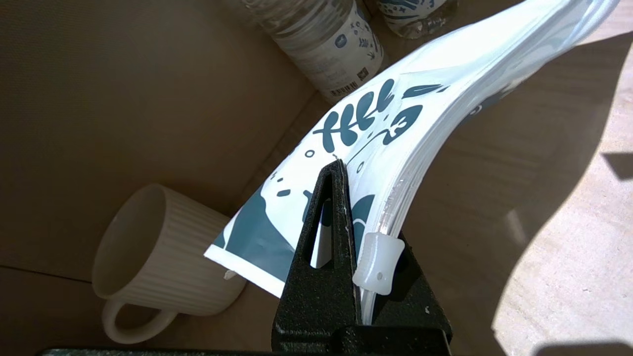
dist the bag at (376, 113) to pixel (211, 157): 22.4 cm
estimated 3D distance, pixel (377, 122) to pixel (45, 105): 23.3 cm
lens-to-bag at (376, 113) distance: 12.7 cm
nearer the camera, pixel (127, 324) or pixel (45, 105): pixel (45, 105)
